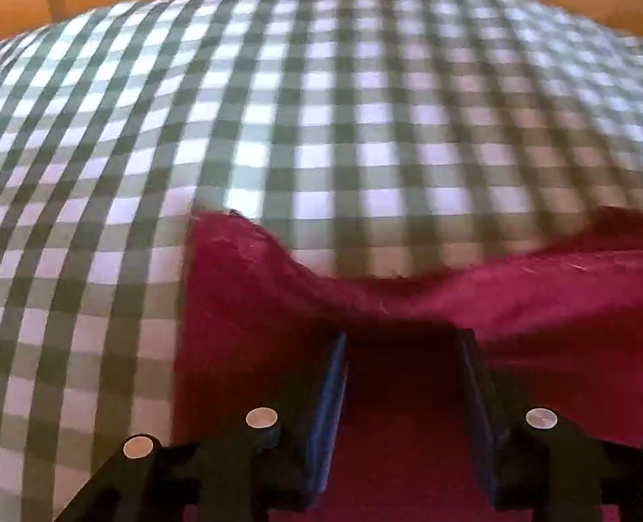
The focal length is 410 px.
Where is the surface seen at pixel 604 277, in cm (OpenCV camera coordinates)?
(9.6, 0.7, 11.9)

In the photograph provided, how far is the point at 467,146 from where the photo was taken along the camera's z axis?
180 millimetres

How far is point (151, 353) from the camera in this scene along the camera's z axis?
0.123m

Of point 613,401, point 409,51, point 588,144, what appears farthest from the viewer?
point 409,51

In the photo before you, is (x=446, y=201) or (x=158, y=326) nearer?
(x=158, y=326)

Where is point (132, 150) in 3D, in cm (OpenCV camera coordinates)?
(-8.9, -4.9, 17.3)

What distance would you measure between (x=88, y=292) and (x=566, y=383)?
164mm

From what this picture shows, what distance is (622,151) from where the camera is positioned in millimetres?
181

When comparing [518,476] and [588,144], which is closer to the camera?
[518,476]

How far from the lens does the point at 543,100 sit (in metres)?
0.200

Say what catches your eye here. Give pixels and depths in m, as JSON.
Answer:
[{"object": "green-and-white checked bed cover", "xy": [332, 127], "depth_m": 0.185}]

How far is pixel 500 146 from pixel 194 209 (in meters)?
0.142

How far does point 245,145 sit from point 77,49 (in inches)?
6.87

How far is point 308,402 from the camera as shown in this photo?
8.5cm

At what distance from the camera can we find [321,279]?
128mm

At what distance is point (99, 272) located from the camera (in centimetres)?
13.9

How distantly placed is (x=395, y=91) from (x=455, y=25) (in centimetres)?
9.3

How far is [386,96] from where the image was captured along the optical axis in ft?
0.648
